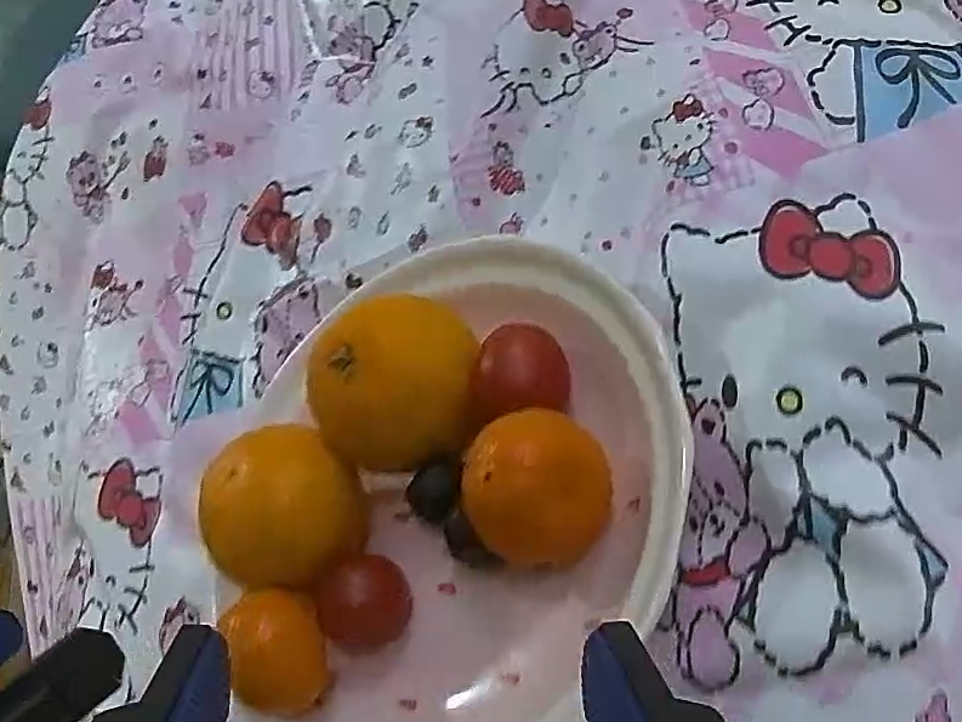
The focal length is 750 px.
(1) How far does the camera sit from the red tomato @ 362,597?
Solution: Roughly 24.4 cm from the viewpoint.
(2) I want to know how far the plate @ 443,717 is from the orange @ 538,488.
Solution: I get 8.2 cm.
(3) Would a 1.3 cm slot accommodate the red tomato @ 362,597 widthwise?
Solution: No.
